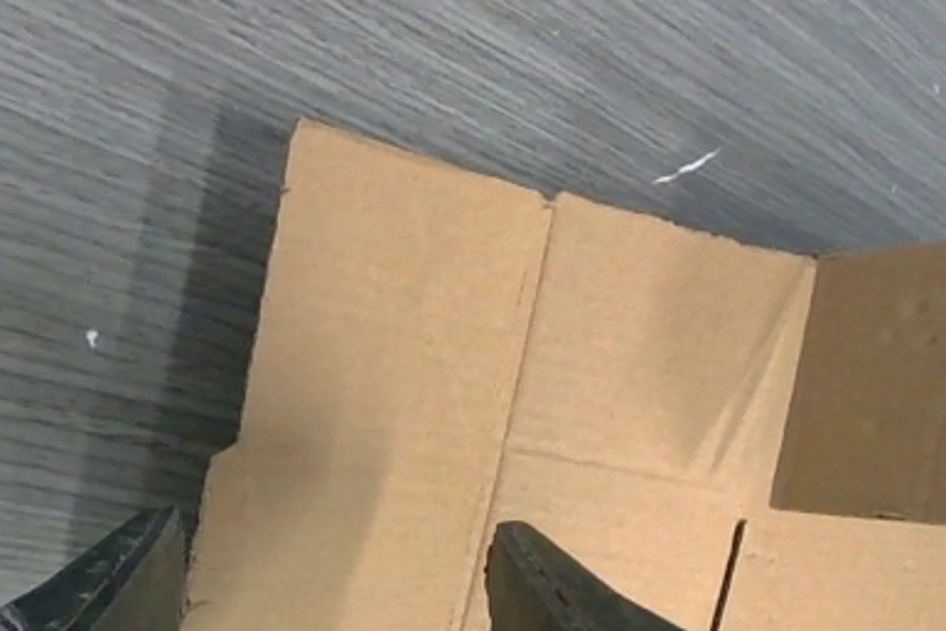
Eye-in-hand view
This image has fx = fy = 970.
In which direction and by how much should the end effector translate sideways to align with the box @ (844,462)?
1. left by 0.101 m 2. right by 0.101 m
2

